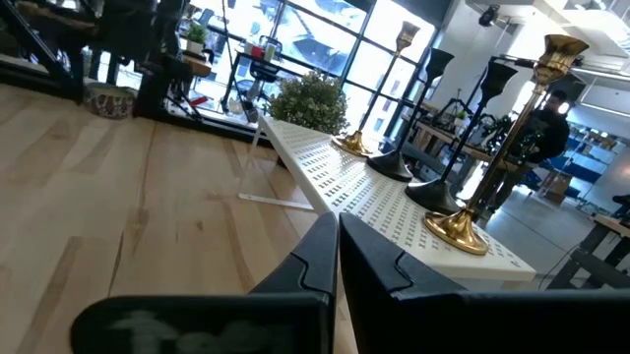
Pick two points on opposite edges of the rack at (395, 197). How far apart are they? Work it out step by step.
Real size ≈ 27.3 cm
Edge pixels: (270, 141), (495, 279)
Size in the image = √((495 - 270)² + (279 - 141)²) = 264 px
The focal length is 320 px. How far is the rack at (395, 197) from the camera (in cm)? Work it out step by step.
Distance from the camera = focal length × real size / size in the image = 320 × 27.3 / 264 = 33.1 cm
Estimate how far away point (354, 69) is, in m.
3.802
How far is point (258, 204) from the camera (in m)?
0.512
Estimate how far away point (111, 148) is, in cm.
48.7
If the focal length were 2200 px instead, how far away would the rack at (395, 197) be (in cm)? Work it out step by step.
Distance from the camera = focal length × real size / size in the image = 2200 × 27.3 / 264 = 227.5 cm
